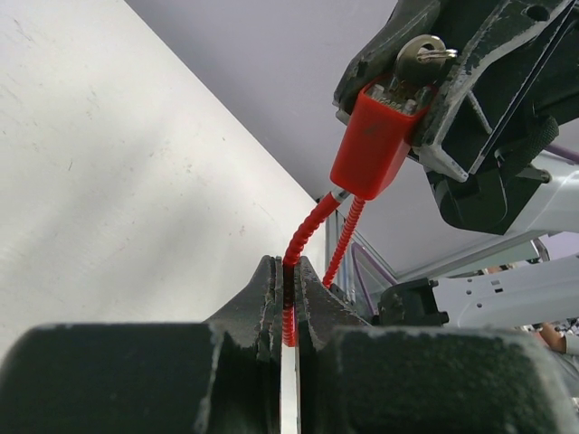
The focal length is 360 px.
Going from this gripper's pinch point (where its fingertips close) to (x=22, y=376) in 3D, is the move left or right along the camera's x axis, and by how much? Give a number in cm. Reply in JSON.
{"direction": "left", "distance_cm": 2.4}

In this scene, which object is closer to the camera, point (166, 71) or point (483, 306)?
point (483, 306)

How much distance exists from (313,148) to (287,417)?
0.576 m

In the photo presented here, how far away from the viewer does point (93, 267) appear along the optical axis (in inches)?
10.39

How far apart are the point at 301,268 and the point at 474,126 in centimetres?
10.1

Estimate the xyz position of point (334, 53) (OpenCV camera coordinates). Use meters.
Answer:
(0.067, -0.251, 0.531)

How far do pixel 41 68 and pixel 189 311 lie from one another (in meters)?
0.252

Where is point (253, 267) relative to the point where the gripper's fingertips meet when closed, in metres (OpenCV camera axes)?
(-0.043, 0.037, 0.269)

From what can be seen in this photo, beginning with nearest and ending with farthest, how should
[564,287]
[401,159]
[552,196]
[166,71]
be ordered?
1. [401,159]
2. [552,196]
3. [564,287]
4. [166,71]

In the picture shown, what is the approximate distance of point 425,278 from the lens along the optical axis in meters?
0.432

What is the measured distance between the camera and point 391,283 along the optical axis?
2.521 feet

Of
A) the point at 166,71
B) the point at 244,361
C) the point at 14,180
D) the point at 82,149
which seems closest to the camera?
the point at 244,361

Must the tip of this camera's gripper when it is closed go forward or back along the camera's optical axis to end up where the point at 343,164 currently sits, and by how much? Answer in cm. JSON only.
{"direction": "back", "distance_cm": 3.6}

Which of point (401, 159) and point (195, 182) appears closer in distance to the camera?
point (401, 159)

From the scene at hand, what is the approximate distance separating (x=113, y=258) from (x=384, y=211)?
552 millimetres

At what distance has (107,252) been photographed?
0.914ft

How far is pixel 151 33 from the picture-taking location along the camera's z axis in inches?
18.85

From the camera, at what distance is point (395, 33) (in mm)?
116

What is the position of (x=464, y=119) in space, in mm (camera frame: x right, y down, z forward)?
(75, -43, 152)

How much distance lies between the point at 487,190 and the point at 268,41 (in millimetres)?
407

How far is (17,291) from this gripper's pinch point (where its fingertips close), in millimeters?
185

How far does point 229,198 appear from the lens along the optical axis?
44.4cm

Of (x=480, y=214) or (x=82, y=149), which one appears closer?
(x=480, y=214)

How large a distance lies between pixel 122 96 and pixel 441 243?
661mm

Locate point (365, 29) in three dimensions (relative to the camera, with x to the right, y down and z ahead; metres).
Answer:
(0.108, -0.276, 0.507)

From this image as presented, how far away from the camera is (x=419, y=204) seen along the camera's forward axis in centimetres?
70.0

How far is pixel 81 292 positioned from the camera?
249 millimetres
